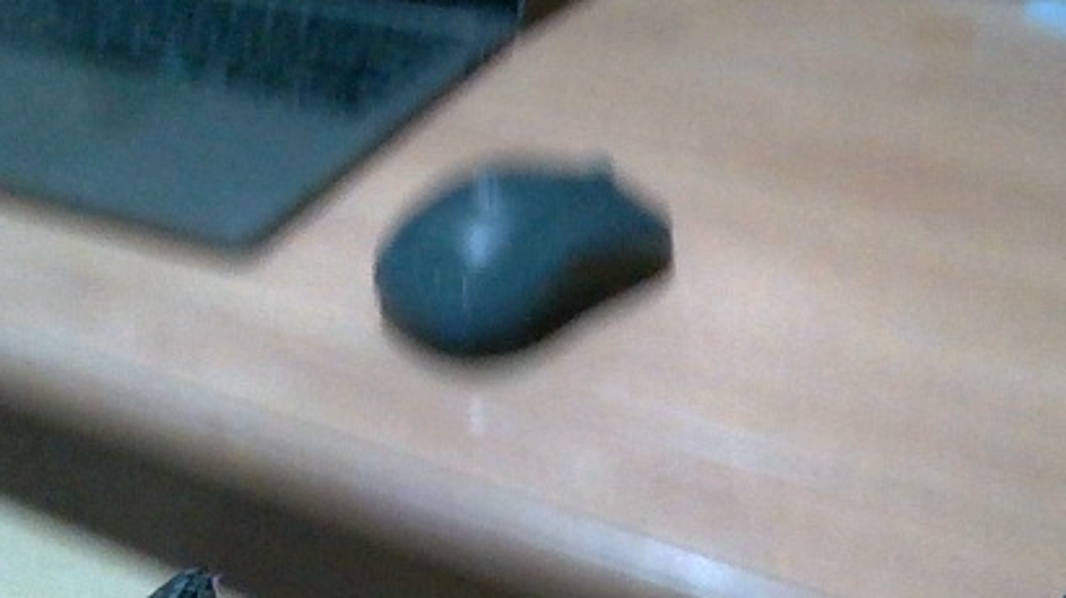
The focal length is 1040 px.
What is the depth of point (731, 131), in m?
0.42
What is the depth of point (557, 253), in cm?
29.1
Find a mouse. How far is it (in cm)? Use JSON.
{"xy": [526, 245], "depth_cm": 28.9}
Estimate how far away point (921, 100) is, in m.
0.45
